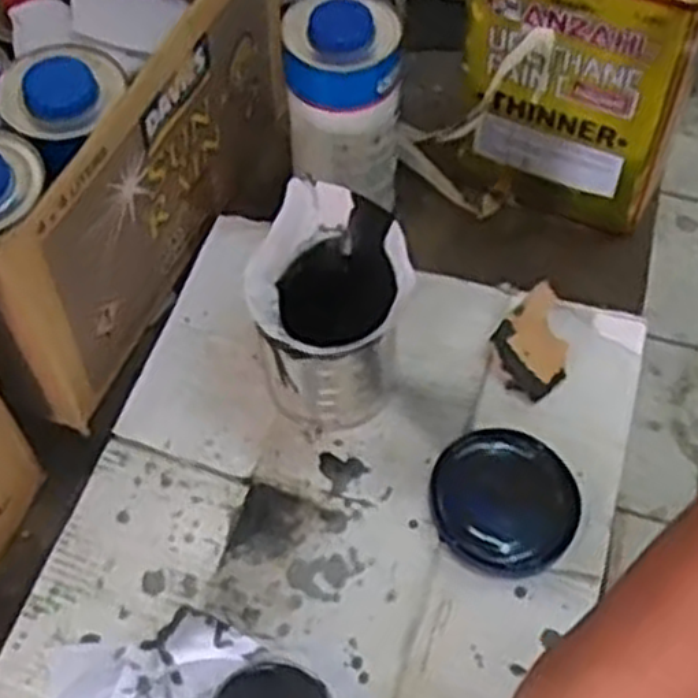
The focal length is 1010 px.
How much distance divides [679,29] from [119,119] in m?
0.360

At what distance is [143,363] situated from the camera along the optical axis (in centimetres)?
78.2

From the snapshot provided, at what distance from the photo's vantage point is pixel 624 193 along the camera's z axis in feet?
2.609

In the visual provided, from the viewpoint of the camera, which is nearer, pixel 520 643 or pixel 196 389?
pixel 520 643

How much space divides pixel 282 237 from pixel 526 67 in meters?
0.221

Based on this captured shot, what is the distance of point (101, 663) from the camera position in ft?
2.098

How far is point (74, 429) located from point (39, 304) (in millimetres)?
141

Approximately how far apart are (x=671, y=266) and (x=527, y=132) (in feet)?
3.020

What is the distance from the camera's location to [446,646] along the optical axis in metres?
0.650

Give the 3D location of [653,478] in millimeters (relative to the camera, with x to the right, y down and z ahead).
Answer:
(441, 187, 1491)

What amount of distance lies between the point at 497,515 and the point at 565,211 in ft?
0.926

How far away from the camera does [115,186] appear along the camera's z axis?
0.651 metres

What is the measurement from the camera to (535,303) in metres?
0.761

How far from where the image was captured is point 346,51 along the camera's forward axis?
0.681 m

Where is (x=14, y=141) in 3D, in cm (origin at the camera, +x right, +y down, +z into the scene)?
(-20.4, -12.6, 60.7)

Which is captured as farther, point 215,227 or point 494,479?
point 215,227

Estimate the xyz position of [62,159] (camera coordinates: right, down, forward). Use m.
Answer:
(-0.176, -0.116, 0.614)

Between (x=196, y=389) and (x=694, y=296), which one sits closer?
(x=196, y=389)

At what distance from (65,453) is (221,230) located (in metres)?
0.218

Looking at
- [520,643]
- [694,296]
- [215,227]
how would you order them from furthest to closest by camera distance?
[694,296] → [215,227] → [520,643]

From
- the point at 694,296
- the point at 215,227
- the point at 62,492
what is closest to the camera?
the point at 62,492

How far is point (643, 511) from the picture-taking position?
1397 millimetres

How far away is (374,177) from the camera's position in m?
0.805
